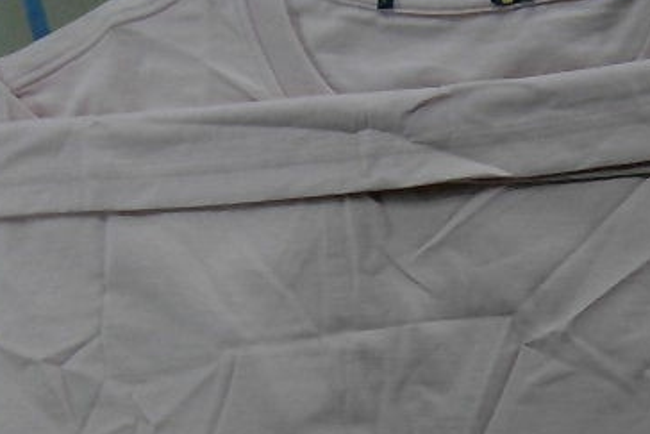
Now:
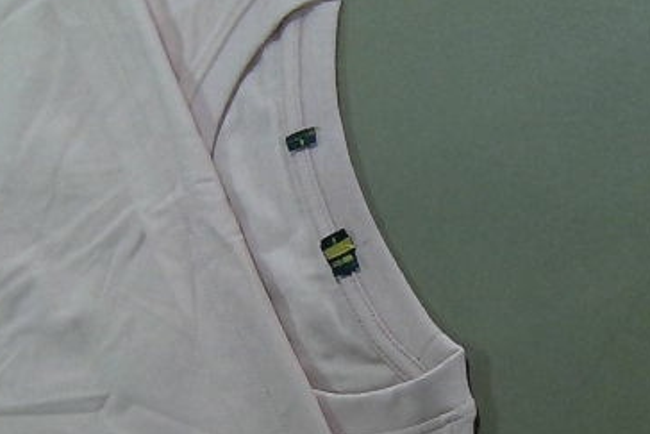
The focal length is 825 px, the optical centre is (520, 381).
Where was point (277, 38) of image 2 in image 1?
out of view
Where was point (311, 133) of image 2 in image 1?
out of view
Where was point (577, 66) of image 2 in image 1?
out of view
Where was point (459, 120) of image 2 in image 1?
out of view
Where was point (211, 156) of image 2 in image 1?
out of view
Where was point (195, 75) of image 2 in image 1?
out of view
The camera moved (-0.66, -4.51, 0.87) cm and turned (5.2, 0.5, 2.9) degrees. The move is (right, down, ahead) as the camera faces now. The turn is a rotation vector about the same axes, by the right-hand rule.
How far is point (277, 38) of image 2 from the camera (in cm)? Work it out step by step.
Same point in image 1: out of view, so can't triangulate
Depth ≈ 33.4 cm
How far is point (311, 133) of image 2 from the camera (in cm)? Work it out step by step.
Same point in image 1: out of view, so can't triangulate
Depth ≈ 32.7 cm
